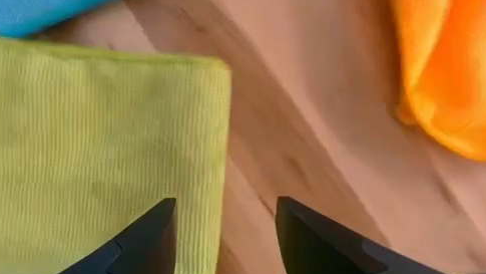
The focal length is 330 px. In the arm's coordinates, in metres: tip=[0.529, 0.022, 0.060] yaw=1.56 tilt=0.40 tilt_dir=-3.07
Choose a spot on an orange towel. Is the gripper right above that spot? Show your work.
Orange towel: at (452, 7)
Going straight down, the gripper lands at: (222, 200)
Error right in the image: about 0.111 m
Error up in the image: about 0.092 m
Image right, in the arm's axes = (cos(yaw), sin(yaw)) = (cos(1.56), sin(1.56)) = (0.011, 1.000)
Image up, in the arm's axes = (-sin(yaw), cos(yaw)) = (-1.000, 0.011)
Move = error right * image right + error up * image up = 0.111 * (0.011, 1.000) + 0.092 * (-1.000, 0.011) = (-0.091, 0.112) m
New position = tip + move = (0.529, 0.022) + (-0.091, 0.112) = (0.438, 0.134) m
Distance to move = sqrt((-0.091)^2 + 0.112^2) = 0.144 m
Lined up (within 0.02 m)? 0.144 >= 0.02, so no
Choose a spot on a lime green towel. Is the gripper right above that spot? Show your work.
Lime green towel: at (49, 134)
Going straight down, the gripper lands at: (222, 200)
Error right in the image: about -0.079 m
Error up in the image: about 0.030 m
Image right, in the arm's axes = (cos(yaw), sin(yaw)) = (cos(1.56), sin(1.56)) = (0.011, 1.000)
Image up, in the arm's axes = (-sin(yaw), cos(yaw)) = (-1.000, 0.011)
Move = error right * image right + error up * image up = -0.079 * (0.011, 1.000) + 0.030 * (-1.000, 0.011) = (-0.031, -0.079) m
New position = tip + move = (0.529, 0.022) + (-0.031, -0.079) = (0.498, -0.057) m
Distance to move = sqrt((-0.031)^2 + (-0.079)^2) = 0.085 m
Lined up (within 0.02 m)? 0.085 >= 0.02, so no
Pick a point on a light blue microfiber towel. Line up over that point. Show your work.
Light blue microfiber towel: at (0, 4)
Going straight down, the gripper lands at: (222, 200)
Error right in the image: about -0.103 m
Error up in the image: about 0.090 m
Image right, in the arm's axes = (cos(yaw), sin(yaw)) = (cos(1.56), sin(1.56)) = (0.011, 1.000)
Image up, in the arm's axes = (-sin(yaw), cos(yaw)) = (-1.000, 0.011)
Move = error right * image right + error up * image up = -0.103 * (0.011, 1.000) + 0.090 * (-1.000, 0.011) = (-0.091, -0.102) m
New position = tip + move = (0.529, 0.022) + (-0.091, -0.102) = (0.438, -0.080) m
Distance to move = sqrt((-0.091)^2 + (-0.102)^2) = 0.137 m
Lined up already (within 0.02 m)? 0.137 >= 0.02, so no
